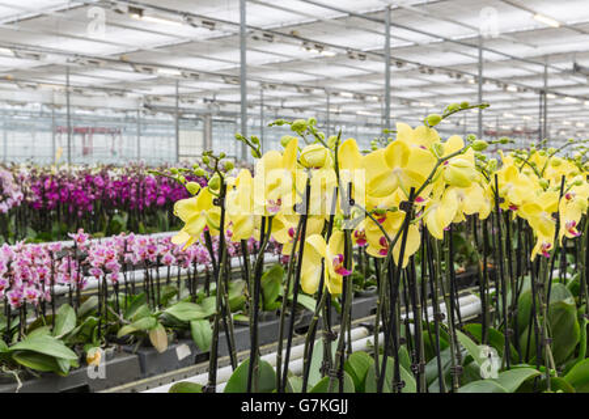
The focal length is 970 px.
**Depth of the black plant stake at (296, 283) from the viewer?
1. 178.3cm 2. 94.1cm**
1

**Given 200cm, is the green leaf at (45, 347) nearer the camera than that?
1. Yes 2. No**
2

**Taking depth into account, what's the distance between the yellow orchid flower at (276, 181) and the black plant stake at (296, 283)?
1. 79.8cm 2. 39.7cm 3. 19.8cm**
3

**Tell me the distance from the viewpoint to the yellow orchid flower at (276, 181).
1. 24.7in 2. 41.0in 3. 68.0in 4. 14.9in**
3

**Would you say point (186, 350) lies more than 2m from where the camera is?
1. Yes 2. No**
1

